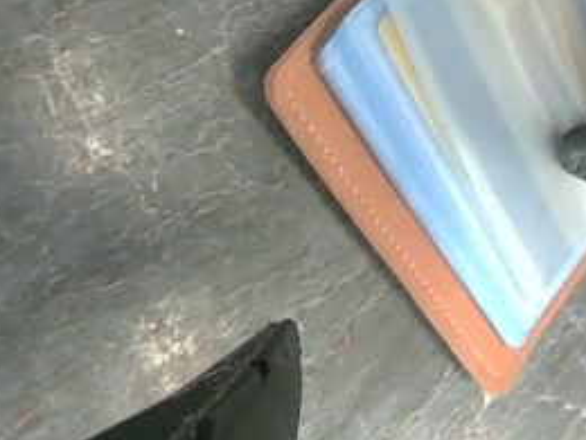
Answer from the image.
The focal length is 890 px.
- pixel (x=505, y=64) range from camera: 201 mm
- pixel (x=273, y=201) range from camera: 188 mm
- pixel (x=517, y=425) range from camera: 234 mm
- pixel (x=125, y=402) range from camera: 179 mm
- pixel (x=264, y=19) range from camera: 180 mm
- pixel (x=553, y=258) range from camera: 220 mm
